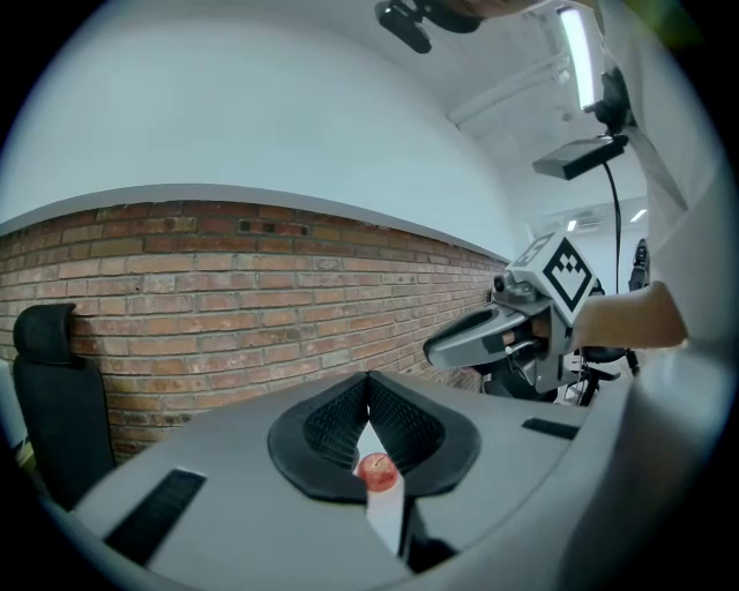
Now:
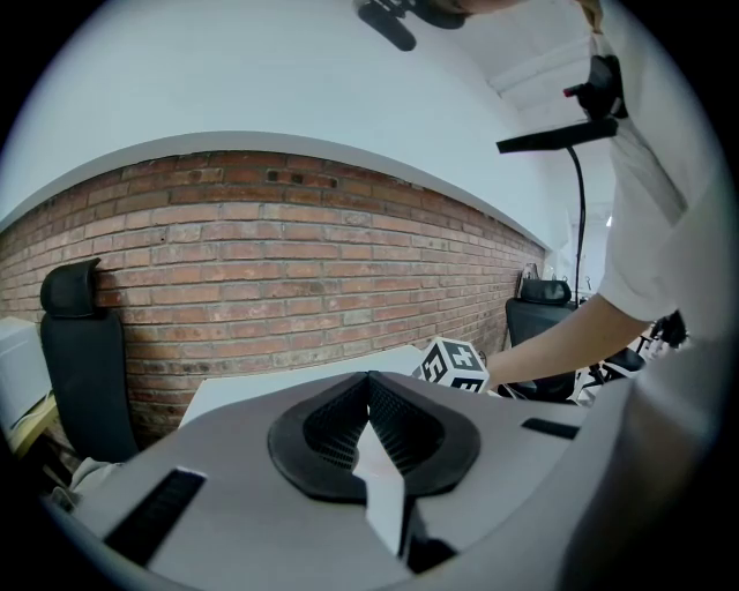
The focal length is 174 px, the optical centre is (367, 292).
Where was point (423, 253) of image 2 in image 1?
[394, 289]
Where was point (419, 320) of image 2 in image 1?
[397, 353]
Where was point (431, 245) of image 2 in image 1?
[401, 280]
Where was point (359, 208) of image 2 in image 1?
[330, 253]
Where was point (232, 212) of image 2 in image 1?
[206, 263]
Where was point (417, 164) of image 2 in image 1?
[382, 209]
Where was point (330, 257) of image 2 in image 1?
[305, 303]
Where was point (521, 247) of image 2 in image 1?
[487, 267]
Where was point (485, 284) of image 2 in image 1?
[457, 308]
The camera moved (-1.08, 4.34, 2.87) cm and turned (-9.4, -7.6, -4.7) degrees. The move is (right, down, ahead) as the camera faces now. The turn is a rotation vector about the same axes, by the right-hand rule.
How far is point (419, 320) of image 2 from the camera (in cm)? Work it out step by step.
Match in image 1: (397, 353)
Lens distortion: small
Without the rotation = (397, 353) rotated by (9.4, 7.6, 4.7) degrees = (416, 327)
Parallax in y = 327 - 320 = 7 px, too small to triangulate
Estimated depth ≈ 77.8 cm
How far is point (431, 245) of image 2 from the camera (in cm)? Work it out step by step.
Match in image 1: (401, 280)
Lens distortion: small
Without the rotation = (401, 280) rotated by (9.4, 7.6, 4.7) degrees = (429, 254)
Parallax in y = 254 - 245 = 9 px, too small to triangulate
Estimated depth ≈ 75.0 cm
